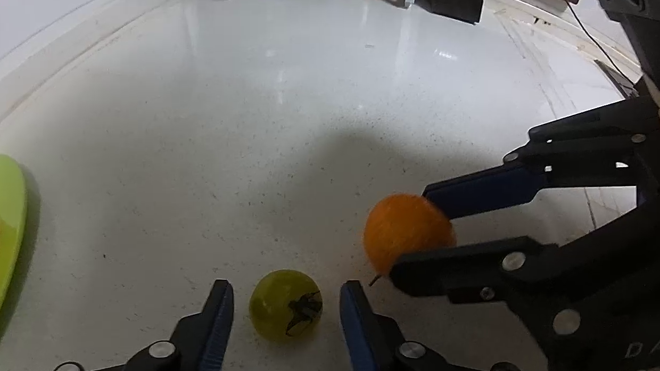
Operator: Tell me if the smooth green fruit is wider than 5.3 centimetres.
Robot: No
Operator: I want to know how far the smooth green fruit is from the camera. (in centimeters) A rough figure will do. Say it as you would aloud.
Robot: Twelve centimetres
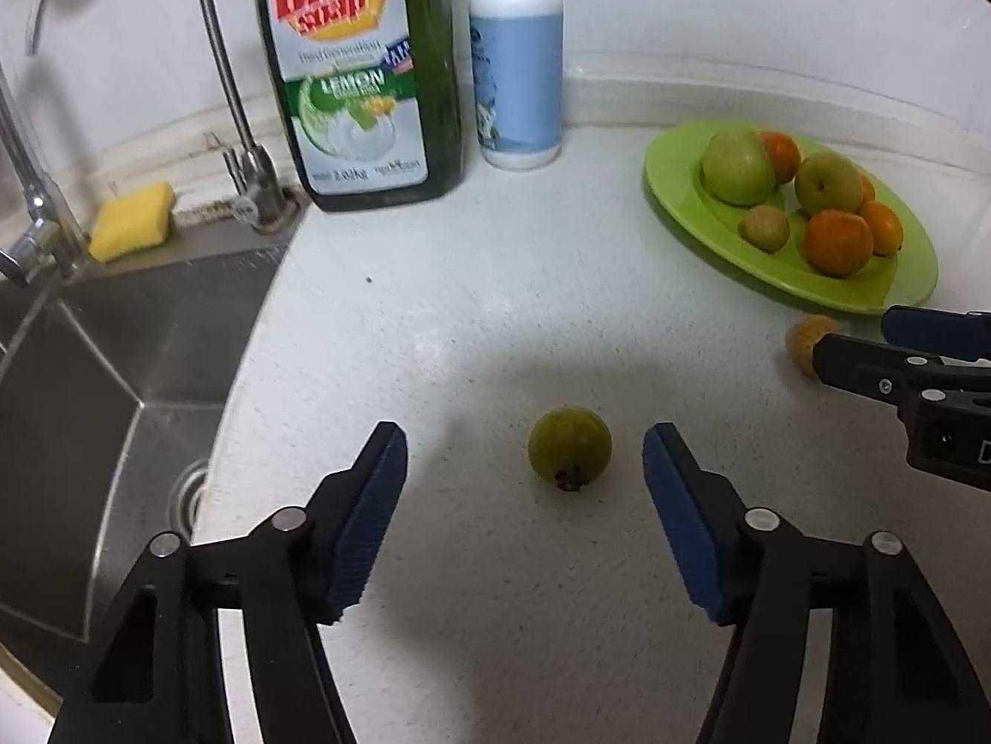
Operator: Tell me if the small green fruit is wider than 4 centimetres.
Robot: No
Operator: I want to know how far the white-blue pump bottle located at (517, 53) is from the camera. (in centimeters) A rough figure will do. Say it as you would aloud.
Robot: Twenty-four centimetres
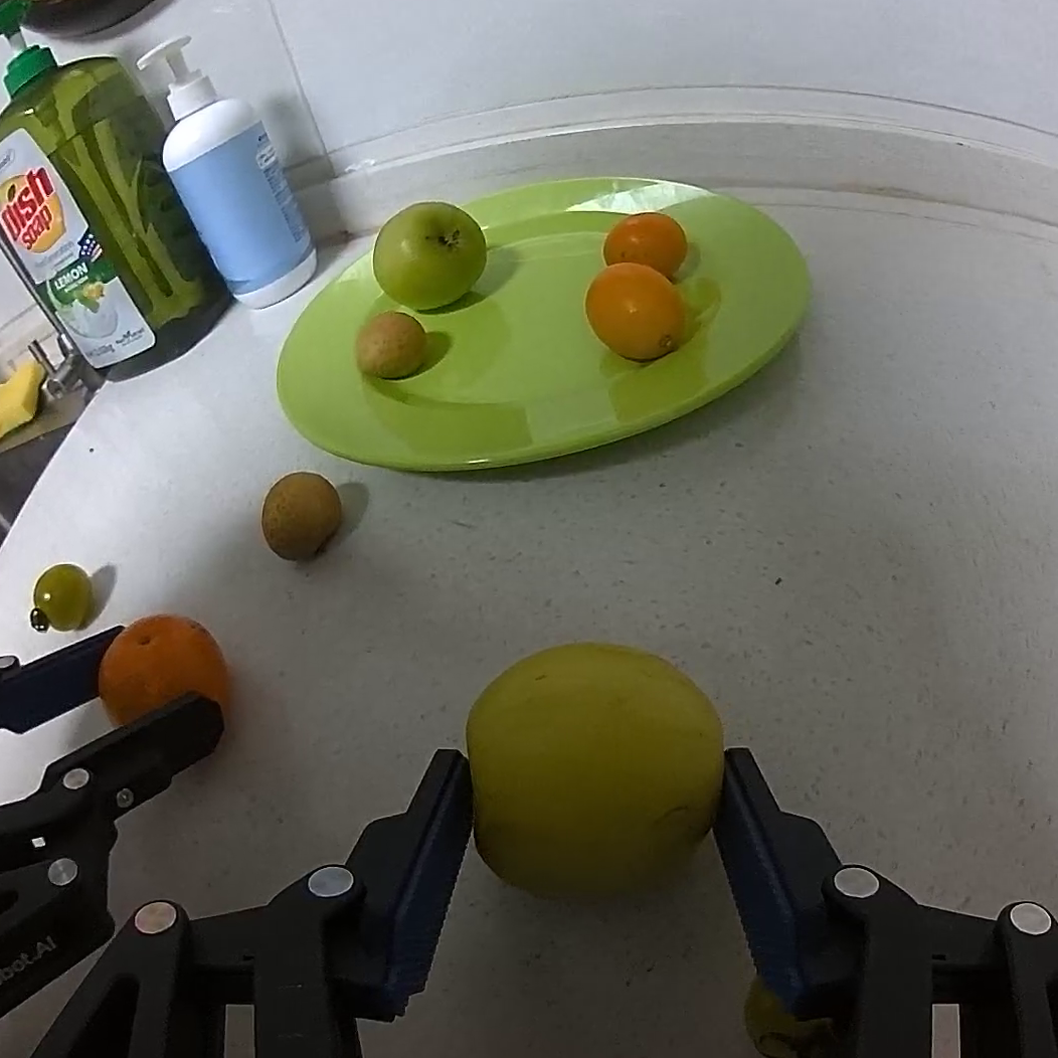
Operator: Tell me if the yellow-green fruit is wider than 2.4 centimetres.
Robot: Yes
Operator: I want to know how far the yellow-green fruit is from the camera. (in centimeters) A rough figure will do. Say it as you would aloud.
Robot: Ten centimetres
